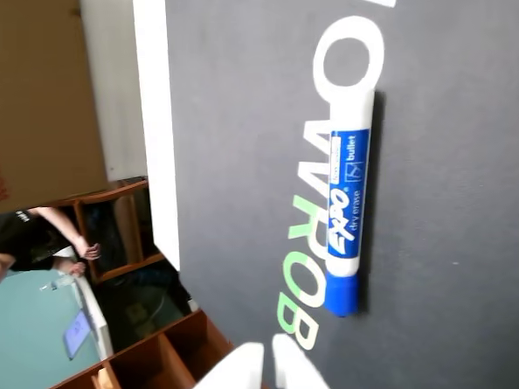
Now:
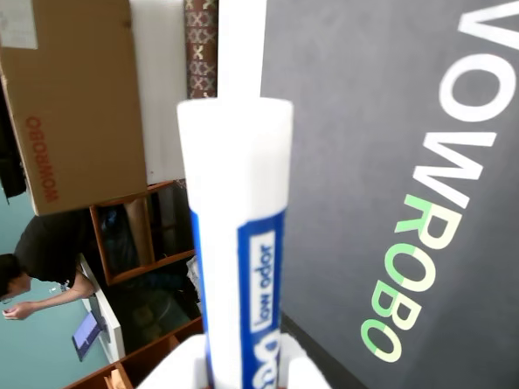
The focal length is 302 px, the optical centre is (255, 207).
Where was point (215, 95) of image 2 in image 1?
hidden
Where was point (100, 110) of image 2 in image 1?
[47, 105]
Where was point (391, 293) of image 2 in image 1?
[292, 307]
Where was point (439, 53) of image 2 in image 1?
[306, 23]
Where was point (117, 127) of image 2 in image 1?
[68, 122]
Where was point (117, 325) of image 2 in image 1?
[103, 324]
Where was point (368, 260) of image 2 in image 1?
[270, 269]
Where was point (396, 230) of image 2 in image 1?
[289, 236]
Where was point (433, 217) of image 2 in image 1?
[319, 222]
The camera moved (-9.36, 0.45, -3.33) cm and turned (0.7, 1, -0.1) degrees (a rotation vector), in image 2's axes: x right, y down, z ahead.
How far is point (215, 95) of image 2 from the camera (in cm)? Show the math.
Same point in image 1: hidden, so can't triangulate
Estimated depth ≈ 69.5 cm
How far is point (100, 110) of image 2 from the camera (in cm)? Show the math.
Same point in image 1: (47, 105)
Lens distortion: small
With the camera's turn undone = (47, 105) rotated by (-0.7, -1, 0.1) degrees = (40, 108)
Disparity in x = 40 - 100 = -60 px
Pixels from centre = 40 - 255 = -215 px
Depth = (focal length · move right - pixels from centre · move ahead) / disparity = (302 · (-9.36) - (-215) · (-3.33)) / (-60) = (-2826.72 - 715.95) / (-60) = -3542.67 / (-60) = 59.0 cm
